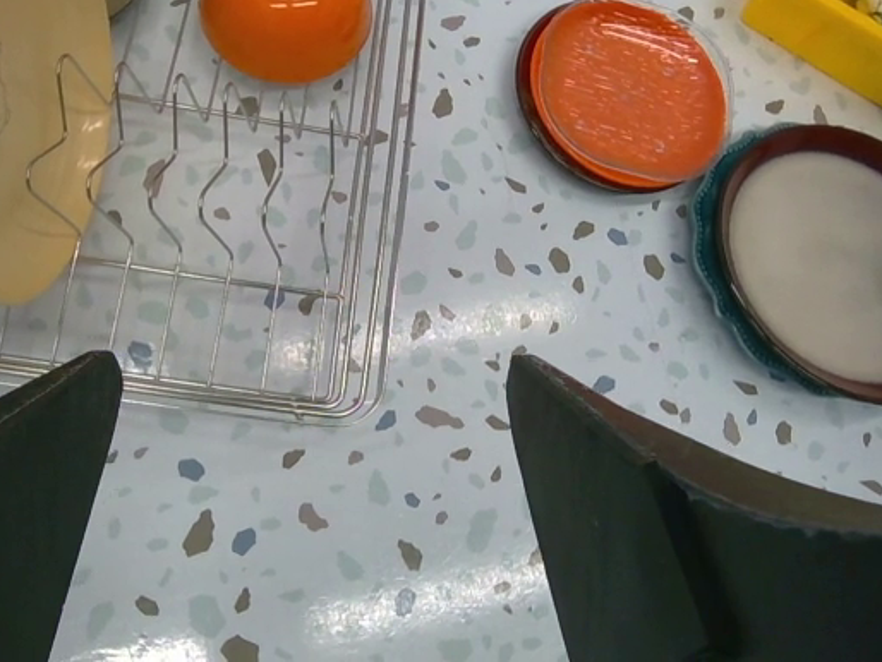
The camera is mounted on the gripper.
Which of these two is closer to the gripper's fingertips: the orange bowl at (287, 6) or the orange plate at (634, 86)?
orange bowl

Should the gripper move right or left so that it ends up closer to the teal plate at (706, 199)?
right

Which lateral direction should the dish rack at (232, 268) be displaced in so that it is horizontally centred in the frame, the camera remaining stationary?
right

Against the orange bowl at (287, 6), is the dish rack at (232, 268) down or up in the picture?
down

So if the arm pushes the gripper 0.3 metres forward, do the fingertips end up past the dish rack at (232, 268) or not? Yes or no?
yes

